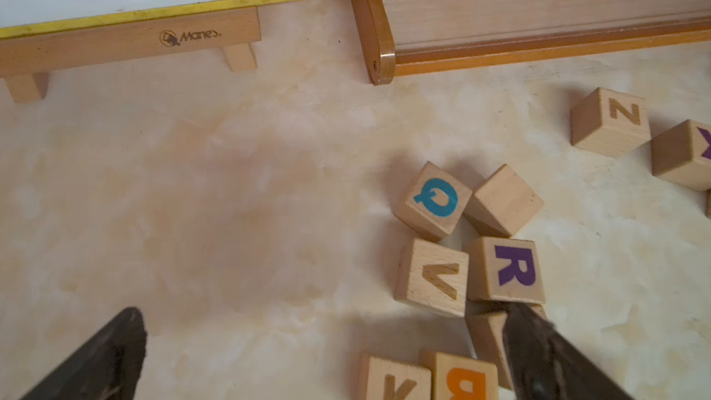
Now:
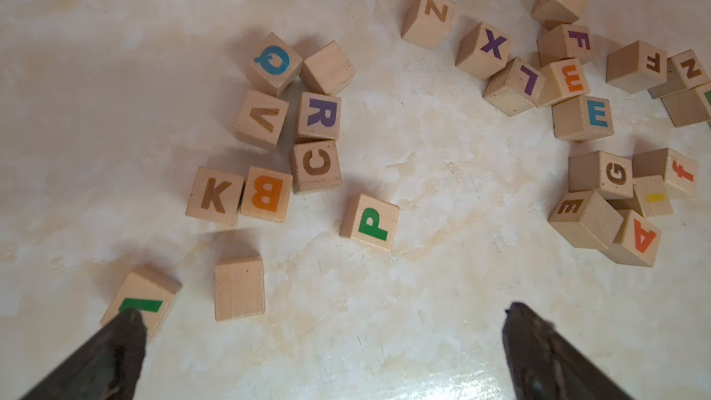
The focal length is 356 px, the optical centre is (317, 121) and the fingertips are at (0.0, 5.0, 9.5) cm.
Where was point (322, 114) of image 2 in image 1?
[516, 267]
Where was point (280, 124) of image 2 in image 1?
[463, 286]
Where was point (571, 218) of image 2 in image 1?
out of view
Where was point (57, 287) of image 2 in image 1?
out of view
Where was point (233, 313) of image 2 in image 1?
out of view
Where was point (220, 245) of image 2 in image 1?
out of view
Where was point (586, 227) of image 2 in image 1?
out of view
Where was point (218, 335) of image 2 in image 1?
out of view
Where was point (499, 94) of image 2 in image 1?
out of view
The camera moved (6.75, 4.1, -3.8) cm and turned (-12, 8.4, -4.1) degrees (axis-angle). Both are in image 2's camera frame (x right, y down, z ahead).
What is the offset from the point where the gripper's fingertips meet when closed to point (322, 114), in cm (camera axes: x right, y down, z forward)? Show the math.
Match in image 1: (516, 267)
Lens distortion: small
With the camera's turn undone = (516, 267) rotated by (12, -8.4, 4.1) degrees = (436, 190)
Parallax in x = 436 - 322 = 114 px
Pixels from centre = 436 - 317 = 119 px
Depth = (focal length * move right - pixels from centre * move ahead) / parallax = (356 * 6.75 - 119 * (-3.8)) / 114 = (2403 - (-452.2)) / 114 = 2855.2 / 114 = 25.0 cm
Right of the camera = (x - centre x) * depth / focal length = (322 - 317) * 25.0 / 356 = 0.4 cm
Down from the camera = (y - centre y) * depth / focal length = (114 - 121) * 25.0 / 356 = -0.5 cm
Offset = (right, down, depth) - fingertips = (0.4, -0.5, 25.0) - (0.0, 5.0, 9.5) = (0.4, -5.5, 15.5) cm
Between the fingers? no
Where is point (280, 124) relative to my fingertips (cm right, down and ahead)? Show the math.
Match in image 1: (463, 286)
Lens distortion: small
With the camera's turn undone = (463, 286) rotated by (12, -8.4, 4.1) degrees = (389, 204)
Parallax in x = 389 - 280 = 109 px
Pixels from centre = 389 - 317 = 72 px
Depth = (focal length * move right - pixels from centre * move ahead) / parallax = (356 * 6.75 - 72 * (-3.8)) / 109 = (2403 - (-273.6)) / 109 = 2676.6 / 109 = 24.6 cm
Right of the camera = (x - centre x) * depth / focal length = (280 - 317) * 24.6 / 356 = -2.6 cm
Down from the camera = (y - centre y) * depth / focal length = (124 - 121) * 24.6 / 356 = 0.2 cm
Offset = (right, down, depth) - fingertips = (-2.6, 0.2, 24.6) - (0.0, 5.0, 9.5) = (-2.6, -4.8, 15.1) cm
Between the fingers? no
